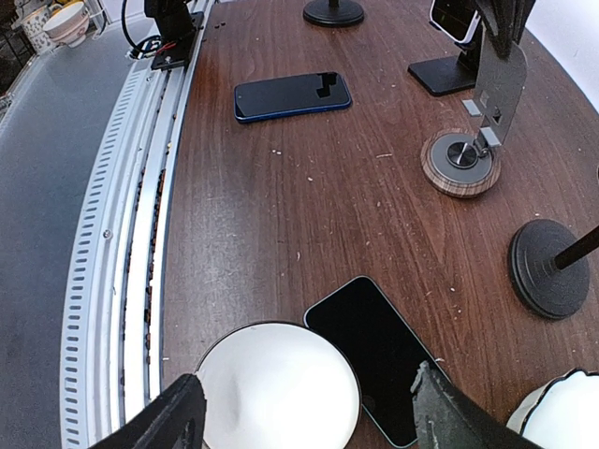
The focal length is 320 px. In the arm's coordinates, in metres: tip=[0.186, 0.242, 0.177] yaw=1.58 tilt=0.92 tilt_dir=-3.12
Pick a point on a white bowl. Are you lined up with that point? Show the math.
White bowl: at (282, 388)
Where the gripper would land if lowered vertically: (311, 387)
Gap right in the picture ≈ -0.019 m
Gap up in the picture ≈ -0.001 m
Picture right, in the arm's axes = (cos(yaw), sin(yaw)) = (cos(1.58), sin(1.58)) = (-0.009, 1.000)
Picture up, in the arm's axes = (-sin(yaw), cos(yaw)) = (-1.000, -0.009)
Move = gap right × picture right + gap up × picture up = -0.019 × (-0.009, 1.000) + (-0.001) × (-1.000, -0.009) = (0.001, -0.019) m
New position = tip + move = (0.186, 0.242) + (0.001, -0.019) = (0.187, 0.223) m
Length of the move = √(0.001² + (-0.019)²) = 0.019 m
Lined up (within 0.02 m)? 0.019 < 0.02, so yes
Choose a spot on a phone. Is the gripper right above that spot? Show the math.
Phone: at (314, 93)
Where the gripper would land if lowered vertically: (311, 387)
Gap right in the picture ≈ 0.011 m
Gap up in the picture ≈ 0.336 m
Picture right, in the arm's axes = (cos(yaw), sin(yaw)) = (cos(1.58), sin(1.58)) = (-0.009, 1.000)
Picture up, in the arm's axes = (-sin(yaw), cos(yaw)) = (-1.000, -0.009)
Move = gap right × picture right + gap up × picture up = 0.011 × (-0.009, 1.000) + 0.336 × (-1.000, -0.009) = (-0.336, 0.008) m
New position = tip + move = (0.186, 0.242) + (-0.336, 0.008) = (-0.150, 0.250) m
Length of the move = √((-0.336)² + 0.008²) = 0.336 m
Lined up (within 0.02 m)? 0.336 ≥ 0.02, so no
